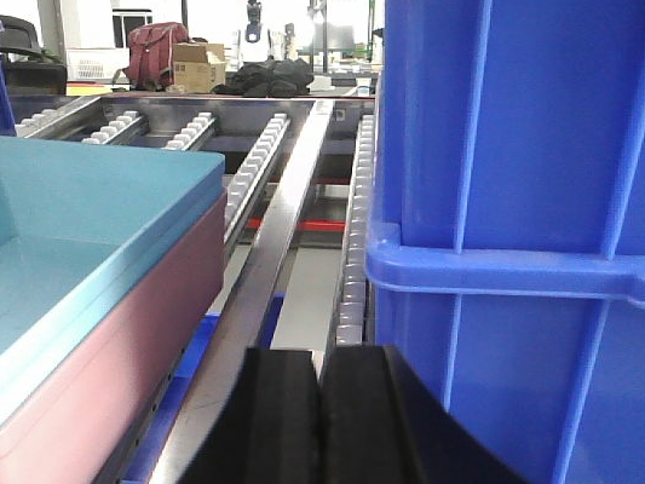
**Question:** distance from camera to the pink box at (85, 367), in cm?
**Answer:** 32.9 cm

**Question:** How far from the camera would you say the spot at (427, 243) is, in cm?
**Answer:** 28.5 cm

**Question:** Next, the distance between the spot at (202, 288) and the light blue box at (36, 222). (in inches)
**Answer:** 7.9 in

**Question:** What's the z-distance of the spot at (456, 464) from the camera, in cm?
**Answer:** 8.1 cm

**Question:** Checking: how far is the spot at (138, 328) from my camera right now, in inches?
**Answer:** 15.2 in

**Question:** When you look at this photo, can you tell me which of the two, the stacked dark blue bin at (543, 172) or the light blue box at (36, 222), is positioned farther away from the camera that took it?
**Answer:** The light blue box

